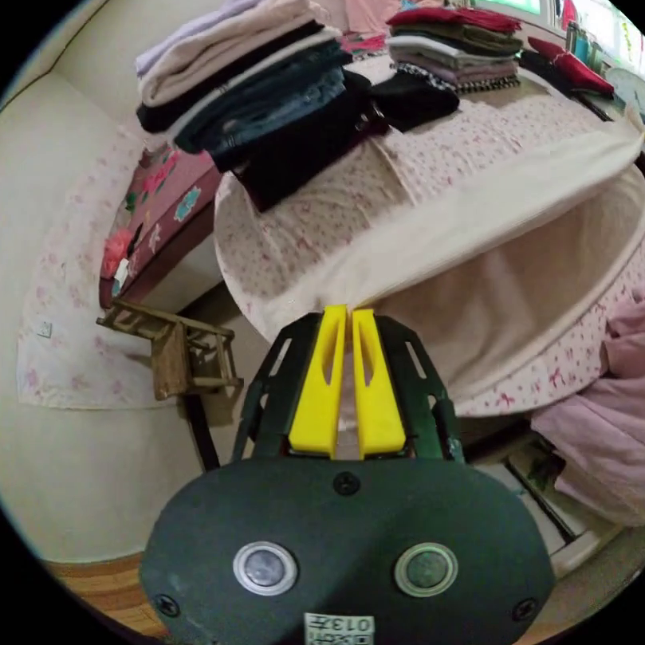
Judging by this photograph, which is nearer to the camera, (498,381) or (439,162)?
(498,381)

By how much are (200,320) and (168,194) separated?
1050 mm

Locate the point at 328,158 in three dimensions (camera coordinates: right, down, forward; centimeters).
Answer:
(0.5, -40.9, 47.3)

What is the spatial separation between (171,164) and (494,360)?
2252 millimetres

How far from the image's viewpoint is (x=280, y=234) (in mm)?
507

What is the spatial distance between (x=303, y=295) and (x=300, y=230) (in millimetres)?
164

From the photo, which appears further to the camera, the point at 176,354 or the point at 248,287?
the point at 176,354

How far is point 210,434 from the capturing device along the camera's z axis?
5.482 ft

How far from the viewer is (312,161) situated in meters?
0.464

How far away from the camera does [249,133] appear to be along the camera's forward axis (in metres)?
0.353

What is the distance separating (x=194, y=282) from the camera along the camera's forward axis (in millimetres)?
1439

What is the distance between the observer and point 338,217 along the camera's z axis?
45.3cm

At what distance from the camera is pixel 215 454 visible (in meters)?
1.621

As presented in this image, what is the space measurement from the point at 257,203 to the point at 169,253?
0.880 meters

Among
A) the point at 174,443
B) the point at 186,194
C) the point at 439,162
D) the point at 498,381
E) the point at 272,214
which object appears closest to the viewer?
the point at 498,381

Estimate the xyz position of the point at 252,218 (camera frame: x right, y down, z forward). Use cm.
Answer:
(-19.5, -27.5, 55.6)

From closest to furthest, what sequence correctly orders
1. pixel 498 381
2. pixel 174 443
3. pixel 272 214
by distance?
pixel 498 381 < pixel 272 214 < pixel 174 443

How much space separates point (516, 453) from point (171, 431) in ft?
6.779

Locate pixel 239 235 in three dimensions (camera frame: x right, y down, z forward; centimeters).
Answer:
(-23.0, -23.2, 56.6)

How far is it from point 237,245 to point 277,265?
0.528ft

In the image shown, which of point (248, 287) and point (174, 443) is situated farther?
point (174, 443)

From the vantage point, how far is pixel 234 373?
160.3 cm

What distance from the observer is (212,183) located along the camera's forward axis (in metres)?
0.891
